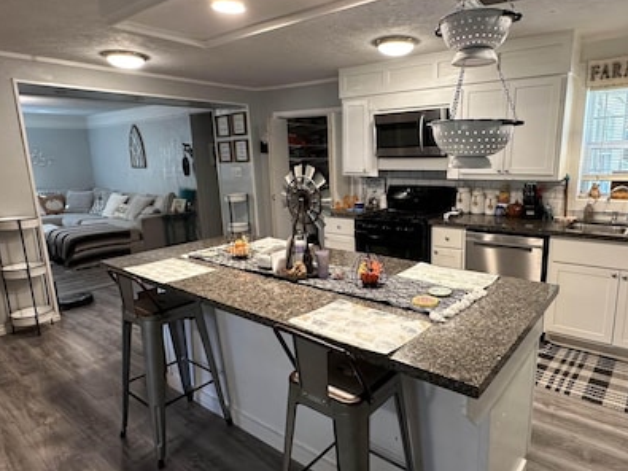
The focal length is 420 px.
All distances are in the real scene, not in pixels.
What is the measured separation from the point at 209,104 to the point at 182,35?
281 cm

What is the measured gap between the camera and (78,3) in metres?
2.67

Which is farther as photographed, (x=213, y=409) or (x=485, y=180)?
(x=485, y=180)

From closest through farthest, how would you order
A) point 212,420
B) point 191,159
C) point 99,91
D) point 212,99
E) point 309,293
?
point 309,293 → point 212,420 → point 99,91 → point 212,99 → point 191,159

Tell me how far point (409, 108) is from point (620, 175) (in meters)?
1.88

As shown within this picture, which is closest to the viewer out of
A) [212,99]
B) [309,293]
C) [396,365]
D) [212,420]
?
[396,365]

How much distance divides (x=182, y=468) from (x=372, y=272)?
4.49 feet

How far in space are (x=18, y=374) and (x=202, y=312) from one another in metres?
1.84

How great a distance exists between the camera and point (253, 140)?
5780 millimetres

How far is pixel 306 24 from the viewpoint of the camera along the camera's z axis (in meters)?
2.91

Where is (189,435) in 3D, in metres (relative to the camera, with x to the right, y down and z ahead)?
(-0.67, 1.11, 2.41)

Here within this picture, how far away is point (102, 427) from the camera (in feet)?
8.34

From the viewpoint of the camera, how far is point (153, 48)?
364 centimetres

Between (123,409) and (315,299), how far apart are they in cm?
140

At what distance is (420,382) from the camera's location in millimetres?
1514

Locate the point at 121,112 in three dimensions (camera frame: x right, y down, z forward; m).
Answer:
(-3.42, -2.23, 8.15)

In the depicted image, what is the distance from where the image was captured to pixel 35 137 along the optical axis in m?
8.72

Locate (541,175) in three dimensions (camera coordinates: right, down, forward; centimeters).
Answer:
(186, -48, 322)

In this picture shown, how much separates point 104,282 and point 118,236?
128 cm

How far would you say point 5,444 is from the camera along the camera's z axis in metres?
2.47

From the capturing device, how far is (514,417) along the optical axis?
1.64 metres

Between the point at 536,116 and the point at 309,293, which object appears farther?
the point at 536,116

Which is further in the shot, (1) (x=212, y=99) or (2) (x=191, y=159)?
(2) (x=191, y=159)
